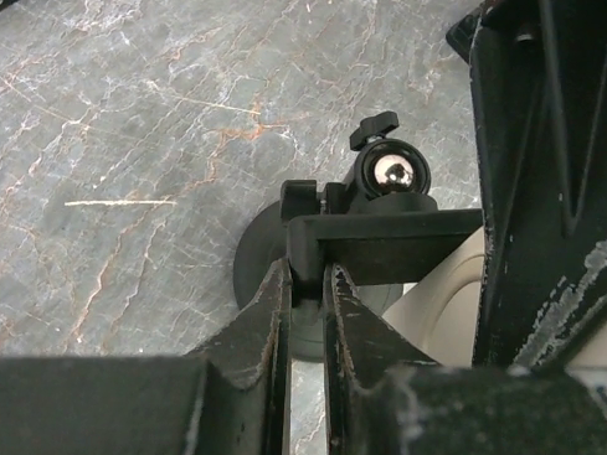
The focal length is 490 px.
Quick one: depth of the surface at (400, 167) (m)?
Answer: about 0.161 meters
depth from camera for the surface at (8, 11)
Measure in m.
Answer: about 0.341 meters
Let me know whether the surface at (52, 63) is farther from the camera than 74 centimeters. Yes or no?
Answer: no
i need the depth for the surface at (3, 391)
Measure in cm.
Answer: about 3.4 centimeters
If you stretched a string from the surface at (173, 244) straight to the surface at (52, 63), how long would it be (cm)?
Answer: about 15.5 centimeters
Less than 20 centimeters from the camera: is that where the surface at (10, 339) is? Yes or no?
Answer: no
